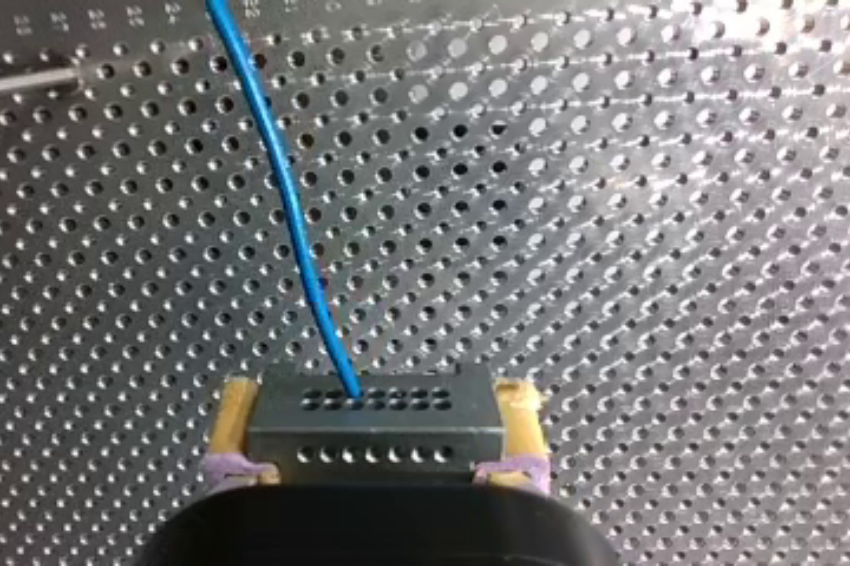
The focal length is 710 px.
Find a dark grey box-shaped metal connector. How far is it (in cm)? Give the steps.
Pixel: (412, 432)
Opposite edges: (251, 424), (501, 424)
Apparent size = 501 - 251 = 250 px
Real size: about 4.0 cm
Depth = focal length * real size / apparent size = 710 * 4.0 / 250 = 11.4 cm
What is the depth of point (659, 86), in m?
0.348
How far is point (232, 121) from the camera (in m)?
0.373
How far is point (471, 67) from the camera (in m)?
0.353
